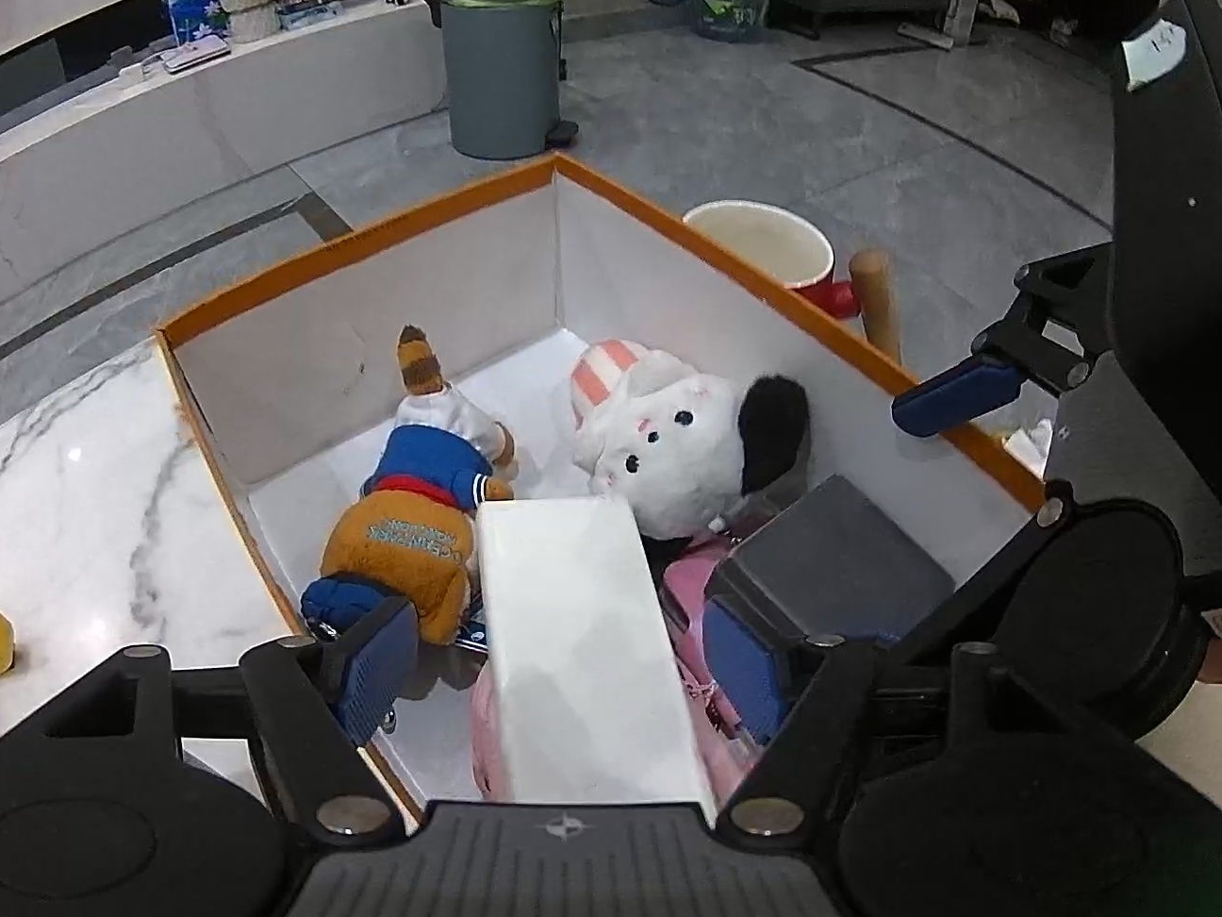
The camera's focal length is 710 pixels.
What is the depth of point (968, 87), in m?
2.063
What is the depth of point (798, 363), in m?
0.280
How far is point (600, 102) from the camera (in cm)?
168.6
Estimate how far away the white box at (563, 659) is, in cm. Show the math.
Actual size ~ 6.1 cm
Endpoints: (488, 662), (673, 655)
Size in the image = sqrt((673 - 488)**2 + (662 - 655)**2) = 185 px
Depth = focal length * actual size / size in the image = 710 * 6.1 / 185 = 23.4 cm
